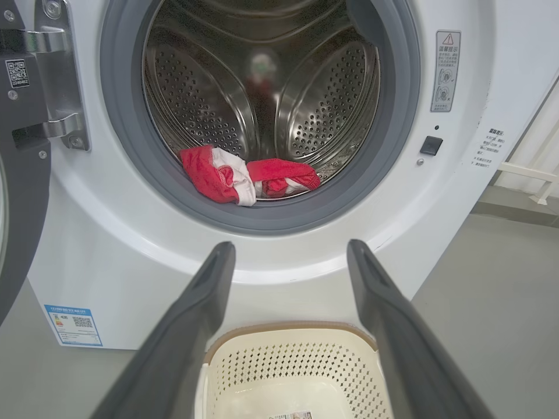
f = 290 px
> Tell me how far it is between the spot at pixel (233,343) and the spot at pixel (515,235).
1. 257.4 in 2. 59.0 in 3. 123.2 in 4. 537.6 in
2.
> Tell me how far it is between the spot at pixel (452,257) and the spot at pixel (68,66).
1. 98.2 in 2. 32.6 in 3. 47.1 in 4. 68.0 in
3.
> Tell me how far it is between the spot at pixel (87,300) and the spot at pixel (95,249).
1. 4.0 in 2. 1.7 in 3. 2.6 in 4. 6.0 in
1.
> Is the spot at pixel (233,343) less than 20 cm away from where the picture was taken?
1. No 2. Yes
1.
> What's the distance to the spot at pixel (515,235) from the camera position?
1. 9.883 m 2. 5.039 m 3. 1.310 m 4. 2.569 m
3.
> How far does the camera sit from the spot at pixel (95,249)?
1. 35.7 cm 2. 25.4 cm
1.
